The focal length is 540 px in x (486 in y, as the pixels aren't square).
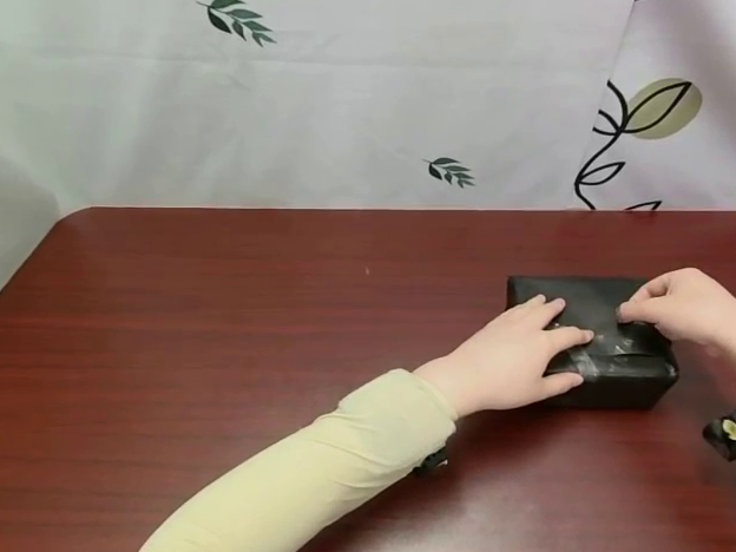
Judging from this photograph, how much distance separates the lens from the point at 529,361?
1.271ft

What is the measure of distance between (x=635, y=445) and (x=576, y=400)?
0.063 m

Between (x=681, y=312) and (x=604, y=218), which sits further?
(x=604, y=218)

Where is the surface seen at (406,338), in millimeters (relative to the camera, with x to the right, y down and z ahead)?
(39, 70, 545)

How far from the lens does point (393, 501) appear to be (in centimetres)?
43.7

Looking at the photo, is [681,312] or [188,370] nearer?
[681,312]

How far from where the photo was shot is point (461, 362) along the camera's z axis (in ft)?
1.255

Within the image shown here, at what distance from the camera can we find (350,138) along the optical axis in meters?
0.611

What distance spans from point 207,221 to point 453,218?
31.7 centimetres

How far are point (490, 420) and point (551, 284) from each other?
14.9cm

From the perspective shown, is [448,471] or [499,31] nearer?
[448,471]

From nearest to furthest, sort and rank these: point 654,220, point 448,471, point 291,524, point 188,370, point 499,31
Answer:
1. point 291,524
2. point 448,471
3. point 499,31
4. point 188,370
5. point 654,220

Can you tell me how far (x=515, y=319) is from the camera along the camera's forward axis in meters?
0.435

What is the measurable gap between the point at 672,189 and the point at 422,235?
1.000 ft

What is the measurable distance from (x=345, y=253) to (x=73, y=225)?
0.356 metres

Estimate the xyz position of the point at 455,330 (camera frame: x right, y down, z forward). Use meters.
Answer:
(0.090, 0.062, 0.549)

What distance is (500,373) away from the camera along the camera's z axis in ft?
1.239

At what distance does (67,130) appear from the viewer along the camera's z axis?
2.037 ft

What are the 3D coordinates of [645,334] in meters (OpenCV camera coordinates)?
(0.237, 0.056, 0.443)

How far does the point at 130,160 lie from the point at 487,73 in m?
0.423

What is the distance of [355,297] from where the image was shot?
59.5cm

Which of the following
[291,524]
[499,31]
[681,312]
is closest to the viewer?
[291,524]

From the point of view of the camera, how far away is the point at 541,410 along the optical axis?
48.1 centimetres
